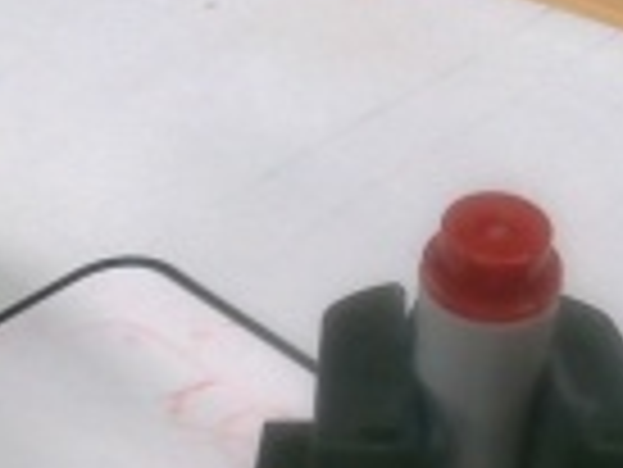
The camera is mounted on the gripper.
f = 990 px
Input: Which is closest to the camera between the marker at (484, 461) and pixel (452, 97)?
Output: The marker at (484, 461).
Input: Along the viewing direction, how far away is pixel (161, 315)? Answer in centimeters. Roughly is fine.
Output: 26 cm.
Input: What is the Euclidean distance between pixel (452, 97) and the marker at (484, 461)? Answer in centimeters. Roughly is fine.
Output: 27 cm.
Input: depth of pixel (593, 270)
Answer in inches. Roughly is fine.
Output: 10 in.
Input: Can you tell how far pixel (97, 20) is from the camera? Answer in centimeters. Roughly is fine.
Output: 41 cm.
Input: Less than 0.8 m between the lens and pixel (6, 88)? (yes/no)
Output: Yes.
